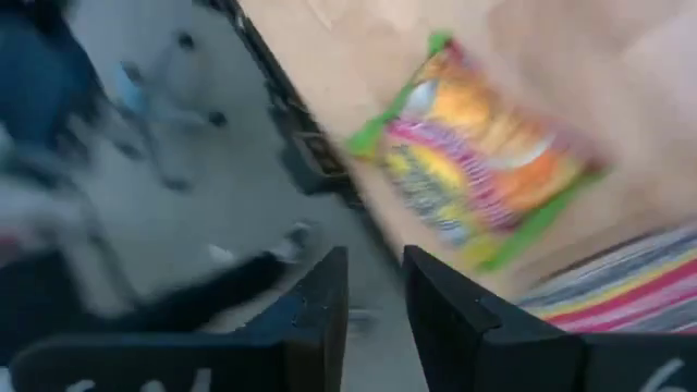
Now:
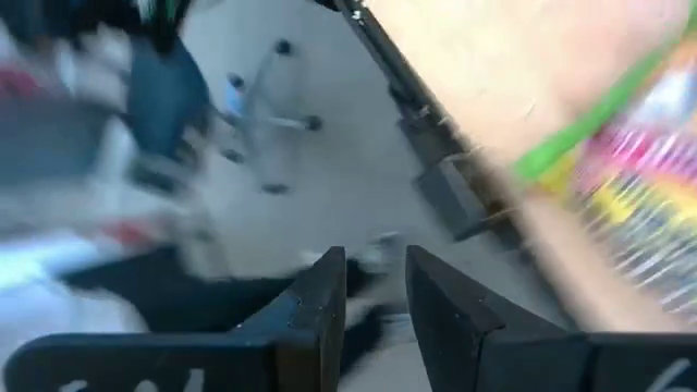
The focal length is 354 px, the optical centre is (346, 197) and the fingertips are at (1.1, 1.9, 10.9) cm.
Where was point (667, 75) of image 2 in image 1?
[421, 80]
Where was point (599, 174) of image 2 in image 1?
[391, 146]
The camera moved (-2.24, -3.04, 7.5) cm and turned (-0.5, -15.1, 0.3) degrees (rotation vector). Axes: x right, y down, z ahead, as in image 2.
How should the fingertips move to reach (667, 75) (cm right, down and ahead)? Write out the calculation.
Same point in image 1: (421, 80)
Lens distortion: small
Without the rotation = (421, 80) rotated by (0.5, 15.1, -0.3) degrees = (527, 64)
Shift in x = 527 − 667 = -140 px
Pixels from centre = 527 − 346 = 181 px
Depth = (focal length × move right − pixels from centre × move ahead) / shift = (354 × (-2.24) − 181 × 7.5) / (-140) = (-792.96 − 1357.5) / (-140) = -2150.46 / (-140) = 15.4 cm
Right of the camera ≈ 14.1 cm
Down from the camera ≈ -5.4 cm
Offset = (right, down, depth) − fingertips = (14.1, -5.4, 15.4) − (1.1, 1.9, 10.9) = (13.0, -7.3, 4.5) cm
Between the fingers? no
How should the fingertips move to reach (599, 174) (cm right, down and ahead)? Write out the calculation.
Same point in image 1: (391, 146)
Lens distortion: small
Without the rotation = (391, 146) rotated by (0.5, 15.1, -0.3) degrees = (491, 138)
Shift in x = 491 − 599 = -108 px
Pixels from centre = 491 − 346 = 145 px
Depth = (focal length × move right − pixels from centre × move ahead) / shift = (354 × (-2.24) − 145 × 7.5) / (-108) = (-792.96 − 1087.5) / (-108) = -1880.46 / (-108) = 17.4 cm
Right of the camera ≈ 12.6 cm
Down from the camera ≈ -1.2 cm
Offset = (right, down, depth) − fingertips = (12.6, -1.2, 17.4) − (1.1, 1.9, 10.9) = (11.5, -3.1, 6.5) cm
Between the fingers? no
